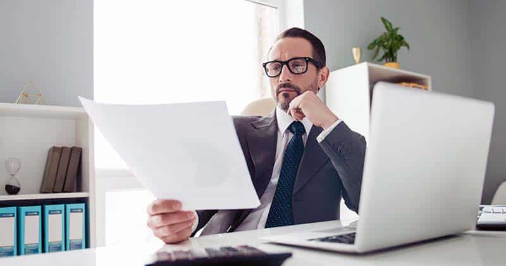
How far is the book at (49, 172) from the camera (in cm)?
234.4
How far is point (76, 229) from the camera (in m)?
2.258
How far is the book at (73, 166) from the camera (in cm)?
237.9
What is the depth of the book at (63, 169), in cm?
236.1
